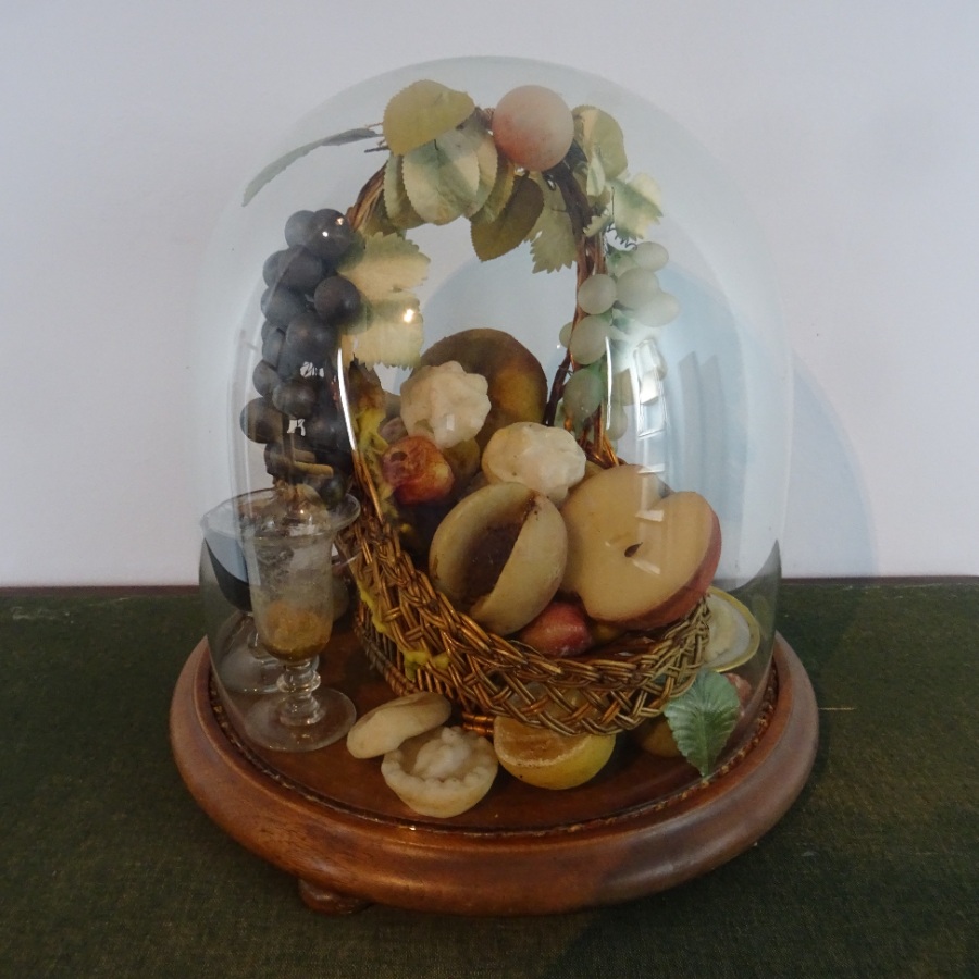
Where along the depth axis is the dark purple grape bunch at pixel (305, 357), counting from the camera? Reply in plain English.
The dark purple grape bunch at pixel (305, 357) has a depth from the camera of 59.7 cm.

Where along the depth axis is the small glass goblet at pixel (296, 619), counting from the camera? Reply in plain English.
The small glass goblet at pixel (296, 619) has a depth from the camera of 61.9 cm.

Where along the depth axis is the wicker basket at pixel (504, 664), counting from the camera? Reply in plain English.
The wicker basket at pixel (504, 664) has a depth from the camera of 57.6 cm.

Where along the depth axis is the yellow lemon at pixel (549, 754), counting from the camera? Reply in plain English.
The yellow lemon at pixel (549, 754) has a depth from the camera of 58.2 cm.

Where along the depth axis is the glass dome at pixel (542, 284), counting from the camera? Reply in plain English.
The glass dome at pixel (542, 284) has a depth from the camera of 65.1 cm.

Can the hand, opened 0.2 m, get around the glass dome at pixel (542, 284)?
No

